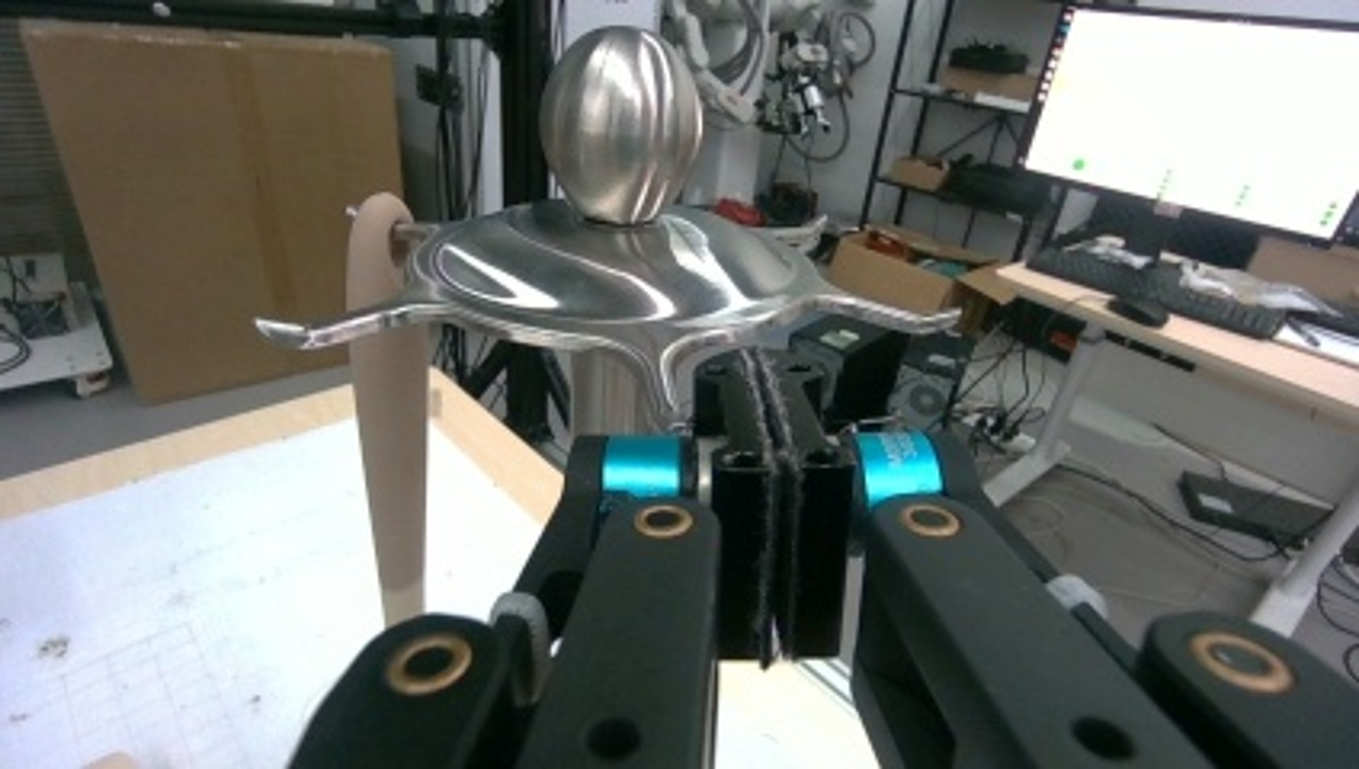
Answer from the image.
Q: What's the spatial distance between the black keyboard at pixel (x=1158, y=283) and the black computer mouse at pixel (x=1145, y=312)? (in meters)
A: 0.205 metres.
